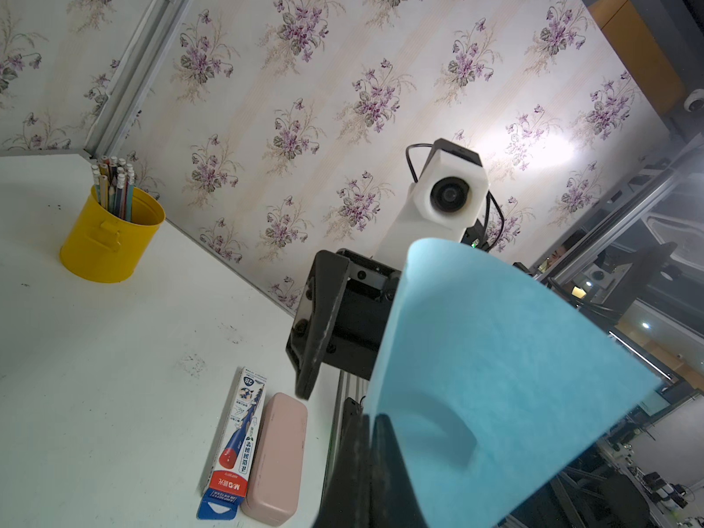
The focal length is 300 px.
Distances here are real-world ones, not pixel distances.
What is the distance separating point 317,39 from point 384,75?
16.6 centimetres

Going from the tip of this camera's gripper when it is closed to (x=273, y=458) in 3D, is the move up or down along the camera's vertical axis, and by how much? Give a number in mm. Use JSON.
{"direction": "down", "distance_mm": 210}

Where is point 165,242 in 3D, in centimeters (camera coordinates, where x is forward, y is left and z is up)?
(65.5, 39.0, 4.2)

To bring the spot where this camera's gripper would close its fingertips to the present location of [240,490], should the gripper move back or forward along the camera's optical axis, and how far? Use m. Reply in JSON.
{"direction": "forward", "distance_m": 0.295}

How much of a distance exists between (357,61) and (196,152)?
0.439m

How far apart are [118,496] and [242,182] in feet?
2.016

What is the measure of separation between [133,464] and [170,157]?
637mm

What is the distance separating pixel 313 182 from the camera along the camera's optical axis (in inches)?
30.48

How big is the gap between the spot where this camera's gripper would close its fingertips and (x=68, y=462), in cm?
39.9

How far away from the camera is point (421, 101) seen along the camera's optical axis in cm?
70.5

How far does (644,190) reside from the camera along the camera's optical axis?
2.223 feet

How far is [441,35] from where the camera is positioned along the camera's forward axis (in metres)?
0.659

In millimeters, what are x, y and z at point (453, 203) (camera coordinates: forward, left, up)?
(183, -65, 36)

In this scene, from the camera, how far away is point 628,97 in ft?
2.266

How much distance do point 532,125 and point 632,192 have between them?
30.3 centimetres

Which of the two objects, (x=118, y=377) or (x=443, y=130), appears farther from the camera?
(x=443, y=130)

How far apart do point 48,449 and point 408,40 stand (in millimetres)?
856

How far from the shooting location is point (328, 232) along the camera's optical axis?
0.818 m

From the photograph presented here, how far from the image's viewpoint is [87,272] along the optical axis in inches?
18.72

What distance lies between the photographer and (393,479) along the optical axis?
0.224 feet

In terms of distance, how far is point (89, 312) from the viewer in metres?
0.449

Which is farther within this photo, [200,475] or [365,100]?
[365,100]

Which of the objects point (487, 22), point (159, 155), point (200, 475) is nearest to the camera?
point (200, 475)

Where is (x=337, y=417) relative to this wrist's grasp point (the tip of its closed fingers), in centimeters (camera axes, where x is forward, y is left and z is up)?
(52.1, 3.4, -24.6)

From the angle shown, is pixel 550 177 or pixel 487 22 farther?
pixel 550 177

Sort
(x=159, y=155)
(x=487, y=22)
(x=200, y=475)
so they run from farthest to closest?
(x=159, y=155)
(x=487, y=22)
(x=200, y=475)

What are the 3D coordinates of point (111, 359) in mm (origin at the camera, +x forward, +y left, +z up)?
(422, 320, -119)
